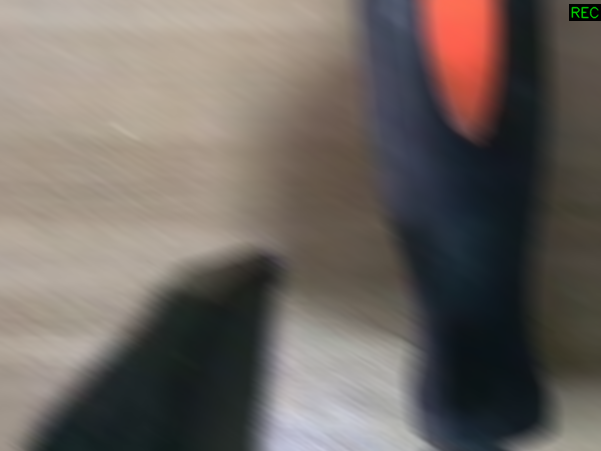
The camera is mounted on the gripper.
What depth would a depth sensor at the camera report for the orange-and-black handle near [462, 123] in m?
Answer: 0.101 m
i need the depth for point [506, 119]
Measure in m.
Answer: 0.101 m
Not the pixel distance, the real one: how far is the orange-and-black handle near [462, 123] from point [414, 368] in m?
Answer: 0.034 m
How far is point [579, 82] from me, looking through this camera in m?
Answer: 0.119 m
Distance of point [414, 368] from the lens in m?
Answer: 0.111 m
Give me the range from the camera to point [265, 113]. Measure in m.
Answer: 0.126 m
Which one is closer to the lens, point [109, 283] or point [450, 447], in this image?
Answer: point [450, 447]
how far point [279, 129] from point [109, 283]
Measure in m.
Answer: 0.035 m
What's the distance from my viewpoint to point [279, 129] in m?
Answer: 0.125 m
